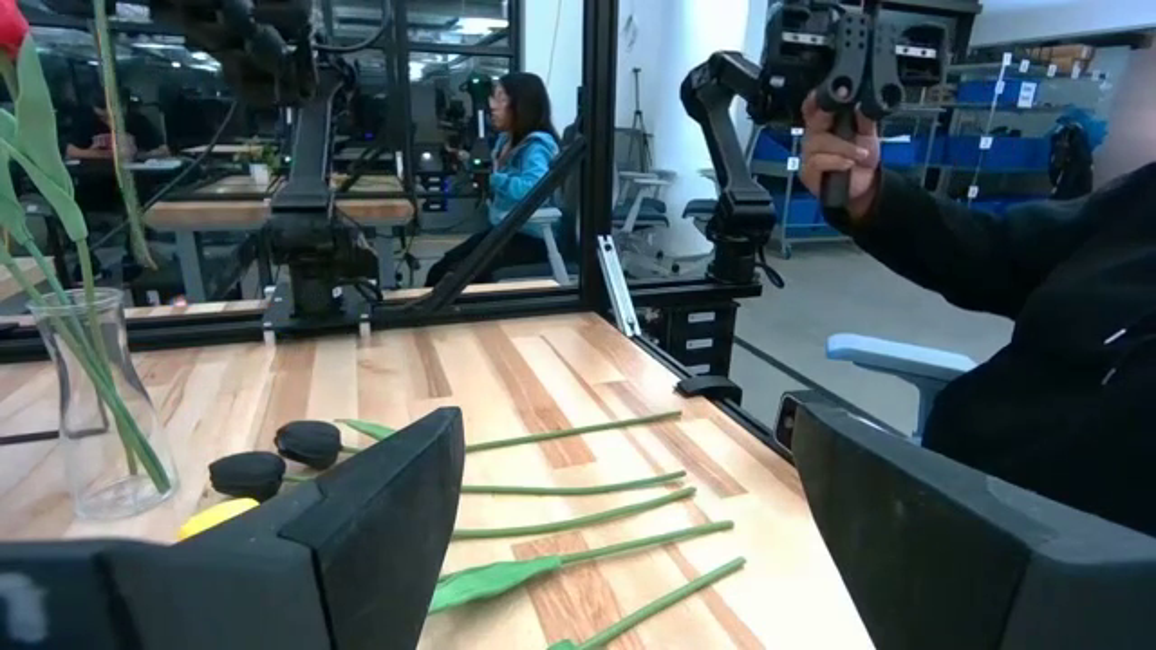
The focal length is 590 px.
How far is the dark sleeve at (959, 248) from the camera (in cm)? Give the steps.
Actual size ≈ 10.0 cm
Edges: (951, 302), (966, 204)
Size in the image = √((966 − 951)² + (302 − 204)²) = 99 px
Depth = focal length × actual size / size in the image = 590 × 10.0 / 99 = 59.6 cm
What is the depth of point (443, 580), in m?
0.356
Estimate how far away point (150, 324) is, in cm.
73.3
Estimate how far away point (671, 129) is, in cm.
397.0
